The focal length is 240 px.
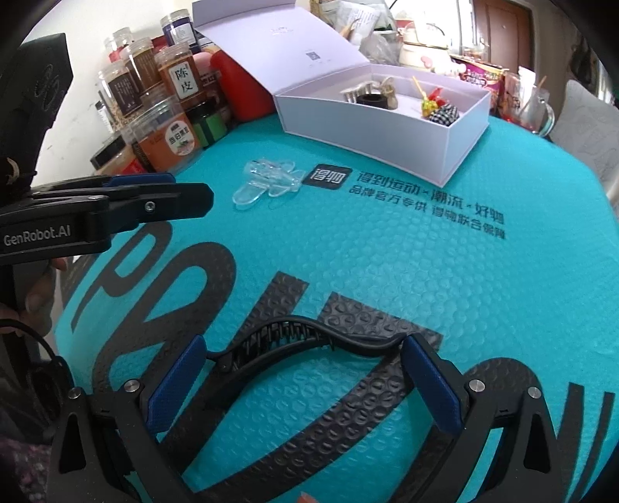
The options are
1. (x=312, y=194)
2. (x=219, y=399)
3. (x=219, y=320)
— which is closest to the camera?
(x=219, y=399)

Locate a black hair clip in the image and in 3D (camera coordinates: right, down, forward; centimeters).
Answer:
(309, 333), at (0.3, 3.7, 12.5)

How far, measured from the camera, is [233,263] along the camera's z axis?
171 mm

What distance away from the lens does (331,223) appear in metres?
0.17

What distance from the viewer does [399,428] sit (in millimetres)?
90

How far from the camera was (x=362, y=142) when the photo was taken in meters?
0.21

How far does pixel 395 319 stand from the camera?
4.88 inches

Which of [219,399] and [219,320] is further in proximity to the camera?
[219,320]

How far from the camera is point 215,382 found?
0.12 metres

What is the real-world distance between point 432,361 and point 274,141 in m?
0.30

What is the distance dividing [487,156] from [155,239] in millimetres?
378

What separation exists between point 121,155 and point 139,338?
0.821 feet

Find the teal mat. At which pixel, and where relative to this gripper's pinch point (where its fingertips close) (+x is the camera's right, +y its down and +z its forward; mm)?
[425,271], offset (75, -32, 8)

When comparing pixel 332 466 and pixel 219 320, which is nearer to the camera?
pixel 332 466

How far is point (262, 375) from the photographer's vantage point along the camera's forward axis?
0.12m

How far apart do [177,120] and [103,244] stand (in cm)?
28.8

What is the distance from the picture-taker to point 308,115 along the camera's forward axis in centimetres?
23.9

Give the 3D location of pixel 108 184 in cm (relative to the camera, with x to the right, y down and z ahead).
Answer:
(-13.7, -5.6, 11.8)

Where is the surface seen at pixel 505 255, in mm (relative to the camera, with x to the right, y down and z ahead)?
(146, -6, 127)
